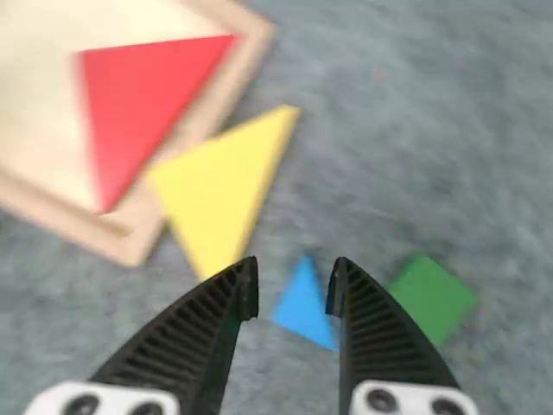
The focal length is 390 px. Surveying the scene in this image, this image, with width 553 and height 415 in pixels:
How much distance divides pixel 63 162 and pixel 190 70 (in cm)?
7.1

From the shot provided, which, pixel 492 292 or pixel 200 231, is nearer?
pixel 200 231

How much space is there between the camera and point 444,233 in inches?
7.61

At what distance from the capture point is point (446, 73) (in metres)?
0.187

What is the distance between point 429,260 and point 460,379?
0.069 metres

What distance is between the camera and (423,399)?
0.073 meters

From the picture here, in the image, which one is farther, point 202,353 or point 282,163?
point 282,163

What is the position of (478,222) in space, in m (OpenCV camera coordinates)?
(0.097, 0.007, 0.195)

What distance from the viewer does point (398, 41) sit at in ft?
0.605

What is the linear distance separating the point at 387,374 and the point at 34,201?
0.531 ft

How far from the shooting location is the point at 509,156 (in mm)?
193

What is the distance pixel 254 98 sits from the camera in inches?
7.06

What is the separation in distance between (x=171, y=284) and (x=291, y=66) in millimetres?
116

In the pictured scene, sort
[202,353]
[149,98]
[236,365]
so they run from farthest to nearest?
[236,365] > [149,98] > [202,353]

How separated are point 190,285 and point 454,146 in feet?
0.472

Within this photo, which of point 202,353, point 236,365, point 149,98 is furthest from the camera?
point 236,365

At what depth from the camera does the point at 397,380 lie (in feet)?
0.268

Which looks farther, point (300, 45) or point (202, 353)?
point (300, 45)

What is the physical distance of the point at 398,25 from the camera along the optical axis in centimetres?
18.4

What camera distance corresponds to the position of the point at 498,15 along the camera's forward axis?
0.615ft

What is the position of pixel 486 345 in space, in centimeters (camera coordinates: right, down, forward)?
(10.4, 7.0, 20.0)

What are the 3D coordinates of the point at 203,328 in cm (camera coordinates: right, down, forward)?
(-1.9, 2.9, 9.5)

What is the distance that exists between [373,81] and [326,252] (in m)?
0.084
